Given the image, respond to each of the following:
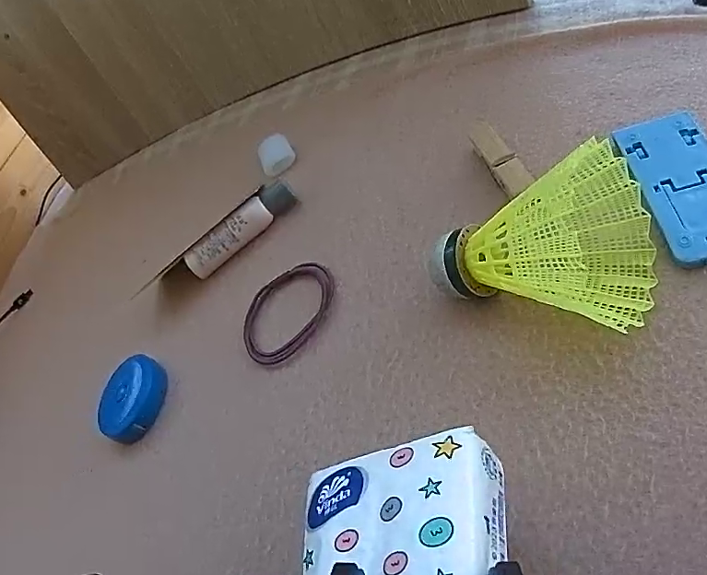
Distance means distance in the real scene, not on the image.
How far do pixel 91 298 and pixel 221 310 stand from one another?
180mm

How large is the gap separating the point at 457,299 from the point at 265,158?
187 mm

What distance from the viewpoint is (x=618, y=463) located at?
148 millimetres

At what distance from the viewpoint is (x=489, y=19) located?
1.138 ft

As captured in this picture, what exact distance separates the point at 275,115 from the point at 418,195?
0.192m

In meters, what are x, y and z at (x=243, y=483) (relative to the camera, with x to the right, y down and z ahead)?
(-0.047, 0.079, 0.223)

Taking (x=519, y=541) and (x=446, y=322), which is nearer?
(x=519, y=541)

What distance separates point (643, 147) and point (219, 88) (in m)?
0.368

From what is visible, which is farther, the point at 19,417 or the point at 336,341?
the point at 19,417

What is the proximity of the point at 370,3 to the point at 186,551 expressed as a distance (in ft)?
1.175

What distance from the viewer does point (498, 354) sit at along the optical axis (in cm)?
19.3

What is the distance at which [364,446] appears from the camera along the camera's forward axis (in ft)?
0.658

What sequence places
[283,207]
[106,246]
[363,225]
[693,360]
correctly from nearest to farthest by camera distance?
[693,360]
[363,225]
[283,207]
[106,246]

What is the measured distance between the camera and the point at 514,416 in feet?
0.575

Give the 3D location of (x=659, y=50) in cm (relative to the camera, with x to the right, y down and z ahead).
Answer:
(14.8, -13.3, 24.7)

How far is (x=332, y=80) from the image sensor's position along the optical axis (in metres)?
0.398

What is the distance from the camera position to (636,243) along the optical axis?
17.9 cm

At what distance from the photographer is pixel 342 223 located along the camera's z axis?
28.5 centimetres

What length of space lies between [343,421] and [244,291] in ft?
0.365

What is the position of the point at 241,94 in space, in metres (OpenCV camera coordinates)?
(-0.097, -0.170, 0.467)

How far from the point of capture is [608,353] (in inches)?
6.71

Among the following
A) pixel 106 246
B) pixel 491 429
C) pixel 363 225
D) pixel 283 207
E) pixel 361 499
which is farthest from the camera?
pixel 106 246

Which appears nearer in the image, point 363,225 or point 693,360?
point 693,360
